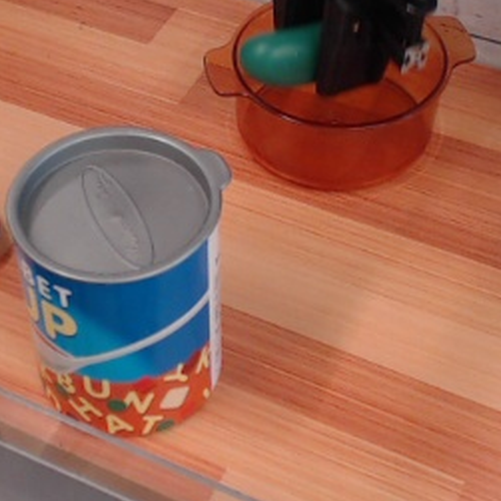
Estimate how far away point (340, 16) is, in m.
0.437
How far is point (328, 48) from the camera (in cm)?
45.3
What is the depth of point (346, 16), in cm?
43.3
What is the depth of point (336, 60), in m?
0.451
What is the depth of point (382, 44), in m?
0.435
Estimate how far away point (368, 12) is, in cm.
43.2
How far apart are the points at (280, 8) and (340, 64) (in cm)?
4.5
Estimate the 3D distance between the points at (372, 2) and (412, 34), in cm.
2.0
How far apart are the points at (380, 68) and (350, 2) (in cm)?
4.4
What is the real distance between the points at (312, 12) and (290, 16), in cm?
1.0
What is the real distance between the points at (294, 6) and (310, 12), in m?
0.010
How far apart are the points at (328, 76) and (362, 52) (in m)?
0.016
